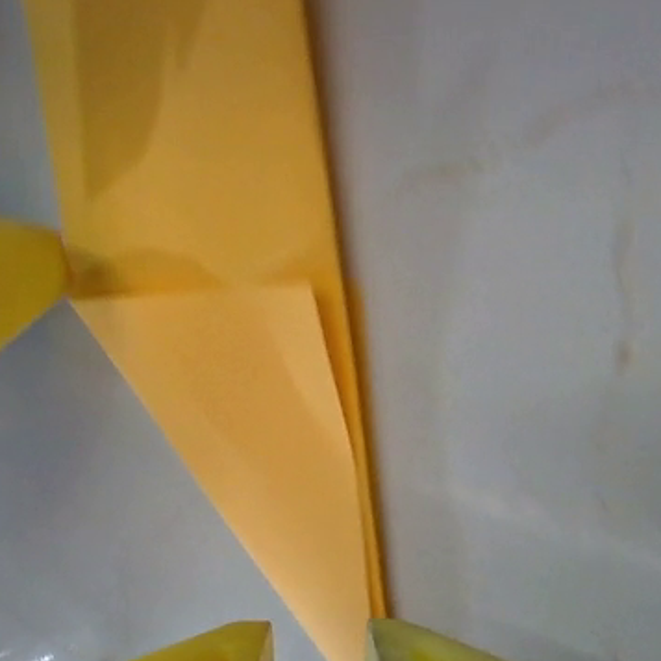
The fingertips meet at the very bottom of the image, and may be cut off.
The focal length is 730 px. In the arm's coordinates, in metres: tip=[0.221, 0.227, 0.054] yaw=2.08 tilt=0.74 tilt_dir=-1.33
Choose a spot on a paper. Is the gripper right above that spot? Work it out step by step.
Paper: at (174, 71)
Where the gripper would land: (486, 540)
Offset right in the picture ≈ -0.077 m
Offset up in the picture ≈ 0.082 m
Picture right, in the arm's axes = (cos(yaw), sin(yaw)) = (cos(2.08), sin(2.08)) = (-0.487, 0.873)
Picture up, in the arm's axes = (-sin(yaw), cos(yaw)) = (-0.873, -0.487)
Move = offset right · picture right + offset up · picture up = -0.077 · (-0.487, 0.873) + 0.082 · (-0.873, -0.487) = (-0.034, -0.107) m
New position = tip + move = (0.221, 0.227) + (-0.034, -0.107) = (0.187, 0.120) m
Distance to move = √((-0.034)² + (-0.107)²) = 0.112 m
Lined up (within 0.02 m)? 0.112 ≥ 0.02, so no
